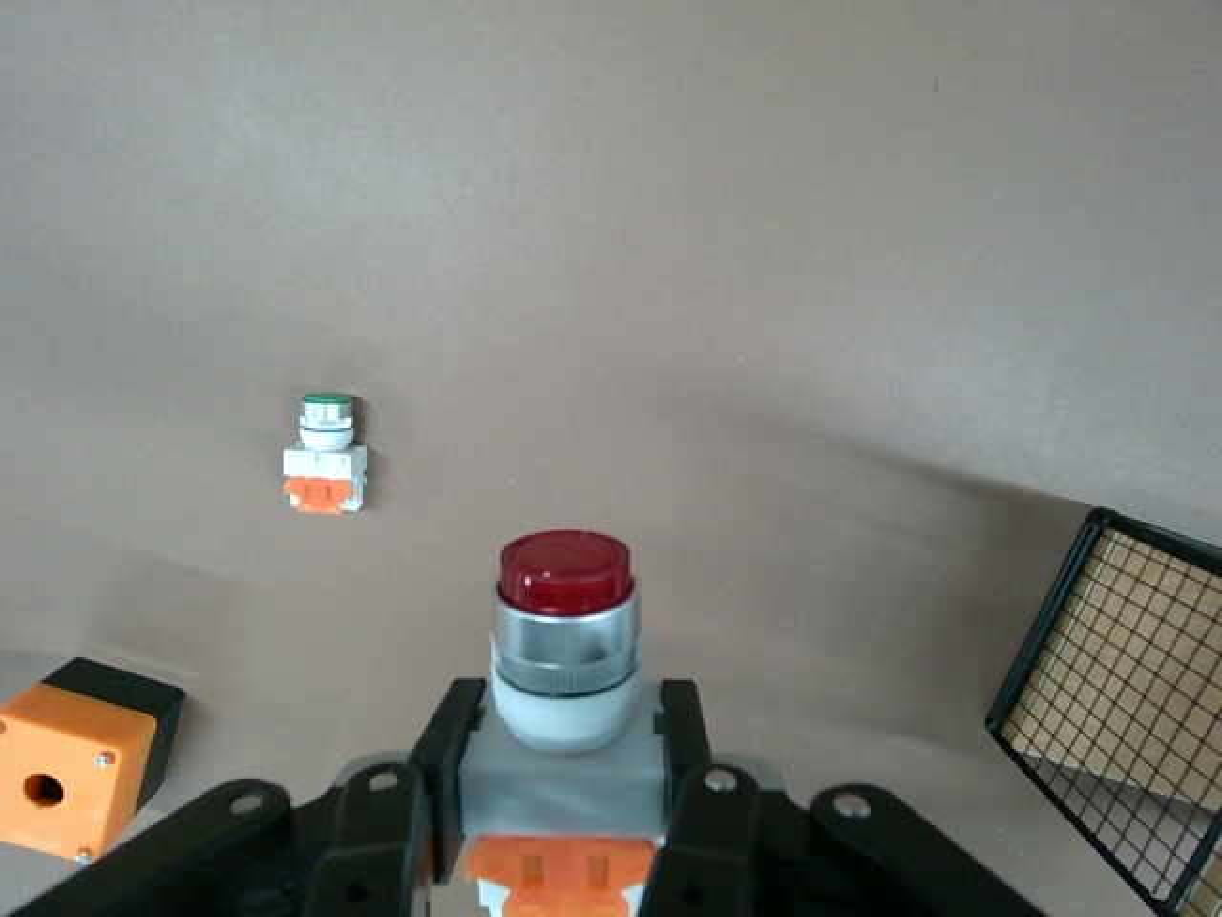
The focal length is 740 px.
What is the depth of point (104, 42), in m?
0.371
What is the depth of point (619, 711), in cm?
13.1
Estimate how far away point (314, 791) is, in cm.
47.5
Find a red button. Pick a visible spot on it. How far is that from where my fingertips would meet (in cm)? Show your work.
Where the fingertips would meet: at (570, 746), depth ≈ 16.4 cm
Red button: at (566, 574), depth ≈ 12.5 cm
Forward = object depth − fingertip depth = 12.5 − 16.4 = -3.9 cm
Right of the fingertips ≈ 0.2 cm
Down from the fingertips ≈ -4.4 cm
Distance = √(forward² + right² + down²) = √((-3.9)² + 0.2² + (-4.4)²) = 5.9 cm
